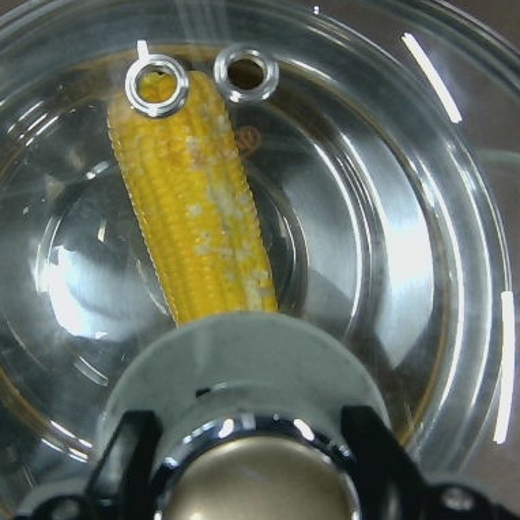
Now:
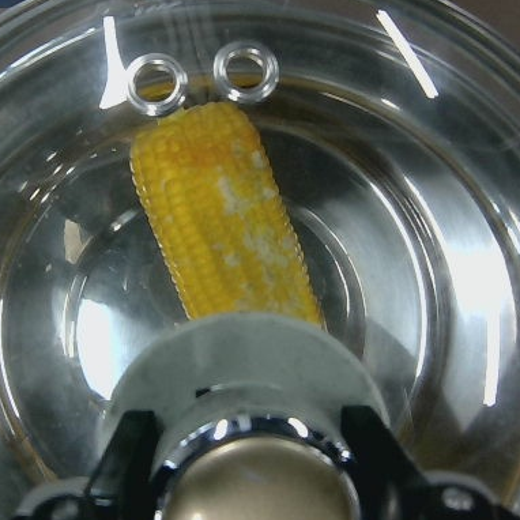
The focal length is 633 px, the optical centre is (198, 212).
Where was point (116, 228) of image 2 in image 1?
[90, 177]
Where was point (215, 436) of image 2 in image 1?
moved
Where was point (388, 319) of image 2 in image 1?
[328, 270]
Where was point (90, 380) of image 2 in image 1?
[59, 316]
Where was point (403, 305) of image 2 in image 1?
[341, 262]
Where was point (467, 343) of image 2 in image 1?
[392, 297]
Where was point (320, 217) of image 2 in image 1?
[274, 179]
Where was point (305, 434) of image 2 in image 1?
moved
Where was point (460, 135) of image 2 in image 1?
[395, 112]
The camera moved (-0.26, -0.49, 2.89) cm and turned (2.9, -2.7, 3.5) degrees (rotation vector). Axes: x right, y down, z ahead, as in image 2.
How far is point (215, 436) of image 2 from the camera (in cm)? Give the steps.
Match in image 1: it moved, so can't triangulate
Depth ~ 13.5 cm
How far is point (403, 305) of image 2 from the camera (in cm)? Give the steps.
Match in image 1: (341, 262)
Lens distortion: small
Without the rotation = (341, 262) rotated by (-2.9, 2.7, -3.5) degrees = (377, 285)
Disparity in x = 377 - 403 = -26 px
Pixels from centre = 377 - 198 = 179 px
Depth = (focal length * move right - pixels from centre * move ahead) / disparity = (633 * (-0.26) - 179 * 2.89) / (-26) = (-164.58 - 517.31) / (-26) = -681.89 / (-26) = 26.2 cm
